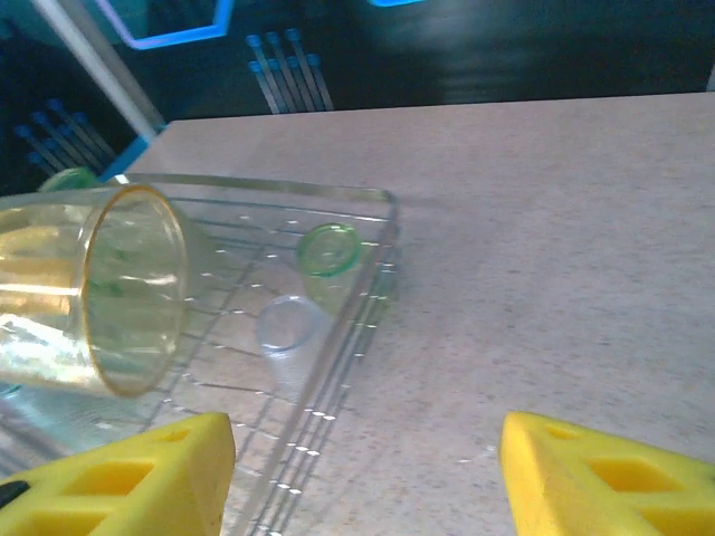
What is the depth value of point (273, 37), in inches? 25.5
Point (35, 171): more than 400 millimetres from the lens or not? Yes.
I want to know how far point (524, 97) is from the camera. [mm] 574
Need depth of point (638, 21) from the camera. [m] 0.464
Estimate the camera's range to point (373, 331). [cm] 42.3
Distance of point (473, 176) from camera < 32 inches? Yes.
